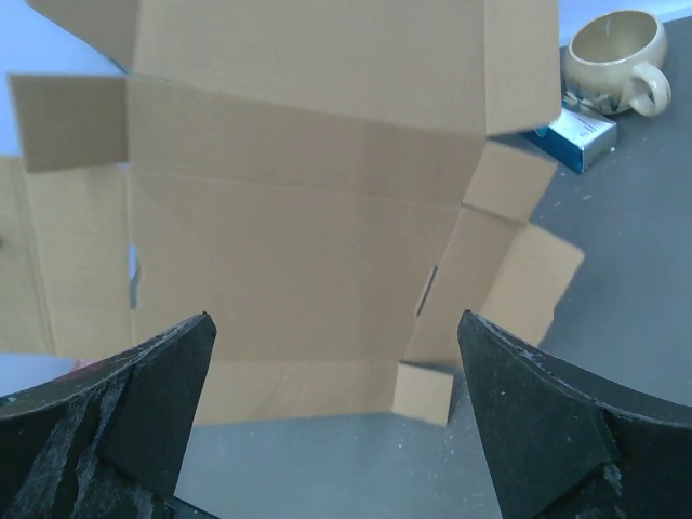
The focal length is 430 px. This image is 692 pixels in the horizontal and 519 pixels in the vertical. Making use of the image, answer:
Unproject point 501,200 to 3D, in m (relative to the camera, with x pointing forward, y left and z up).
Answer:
(0.348, -0.128, 0.052)

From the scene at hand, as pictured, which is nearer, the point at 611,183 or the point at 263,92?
the point at 263,92

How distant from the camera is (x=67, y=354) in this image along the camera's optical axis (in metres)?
0.334

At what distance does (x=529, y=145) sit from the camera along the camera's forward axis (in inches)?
21.66

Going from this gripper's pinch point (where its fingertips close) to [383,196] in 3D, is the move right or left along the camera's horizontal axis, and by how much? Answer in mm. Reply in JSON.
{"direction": "right", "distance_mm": 33}

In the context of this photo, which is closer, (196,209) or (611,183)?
(196,209)

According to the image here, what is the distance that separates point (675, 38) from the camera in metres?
0.519

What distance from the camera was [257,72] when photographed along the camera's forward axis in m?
0.274

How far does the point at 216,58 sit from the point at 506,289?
302mm

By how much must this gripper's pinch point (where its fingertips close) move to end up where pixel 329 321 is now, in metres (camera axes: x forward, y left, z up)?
(0.239, 0.012, -0.033)

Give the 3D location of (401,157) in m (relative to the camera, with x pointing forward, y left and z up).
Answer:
(0.317, -0.042, 0.079)

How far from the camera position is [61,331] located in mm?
325

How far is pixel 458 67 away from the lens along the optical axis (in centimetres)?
31.4

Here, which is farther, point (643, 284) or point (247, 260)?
point (643, 284)

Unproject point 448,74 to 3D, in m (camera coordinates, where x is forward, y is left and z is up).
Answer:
(0.312, -0.076, 0.140)

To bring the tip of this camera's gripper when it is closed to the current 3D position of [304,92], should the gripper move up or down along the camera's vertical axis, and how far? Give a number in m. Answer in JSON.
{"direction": "up", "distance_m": 0.134}

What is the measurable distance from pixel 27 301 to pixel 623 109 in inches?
24.10

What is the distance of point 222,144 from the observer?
283mm

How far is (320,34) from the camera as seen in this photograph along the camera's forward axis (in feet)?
0.933

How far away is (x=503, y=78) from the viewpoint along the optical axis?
12.43 inches

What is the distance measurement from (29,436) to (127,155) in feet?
0.831

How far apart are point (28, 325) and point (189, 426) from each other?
27.0cm

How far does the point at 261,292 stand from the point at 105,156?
14.9 centimetres

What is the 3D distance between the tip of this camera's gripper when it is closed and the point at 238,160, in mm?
182

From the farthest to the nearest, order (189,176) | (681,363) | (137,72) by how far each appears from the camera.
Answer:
(681,363), (189,176), (137,72)

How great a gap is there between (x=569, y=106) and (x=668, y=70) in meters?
0.129

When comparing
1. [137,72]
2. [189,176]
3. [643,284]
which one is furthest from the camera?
[643,284]
